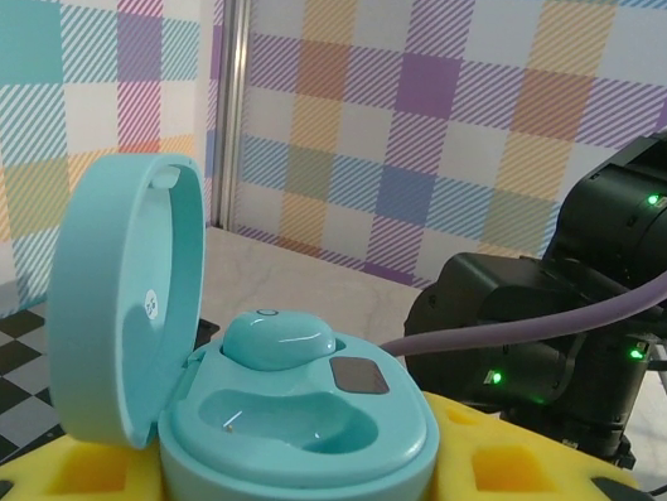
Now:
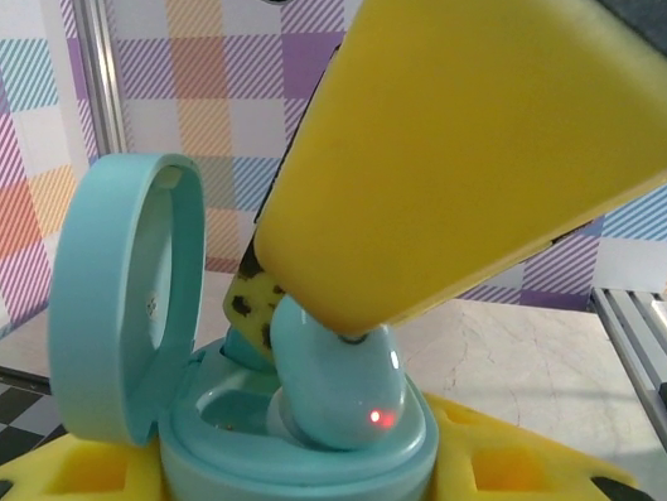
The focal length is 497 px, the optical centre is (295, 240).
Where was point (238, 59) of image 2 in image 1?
[360, 68]
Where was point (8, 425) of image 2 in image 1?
hidden
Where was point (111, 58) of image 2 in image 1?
[245, 48]
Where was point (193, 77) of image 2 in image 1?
[315, 77]
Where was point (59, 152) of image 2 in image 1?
[187, 121]
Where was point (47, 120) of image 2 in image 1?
[184, 92]
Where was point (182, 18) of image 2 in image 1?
[317, 24]
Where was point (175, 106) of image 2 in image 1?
[293, 100]
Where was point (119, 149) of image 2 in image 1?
[234, 128]
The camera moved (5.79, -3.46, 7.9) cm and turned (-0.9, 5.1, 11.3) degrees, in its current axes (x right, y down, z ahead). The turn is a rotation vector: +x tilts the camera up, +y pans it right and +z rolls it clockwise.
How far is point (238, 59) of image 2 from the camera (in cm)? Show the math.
Match in image 1: (360, 68)
Lens distortion: small
Without the rotation = (360, 68) rotated by (0.9, -5.1, -11.3) degrees = (280, 55)
Disparity in x = 280 - 238 = 42 px
Pixels from centre = 280 - 295 = -15 px
Depth = (focal length × move right - pixels from centre × move ahead) / disparity = (497 × 5.79 - (-15) × 7.9) / 42 = (2877.63 - (-118.5)) / 42 = 2996.13 / 42 = 71.3 cm
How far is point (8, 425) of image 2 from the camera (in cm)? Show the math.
Match in image 1: hidden, so can't triangulate
Depth by eye ≈ 40.8 cm
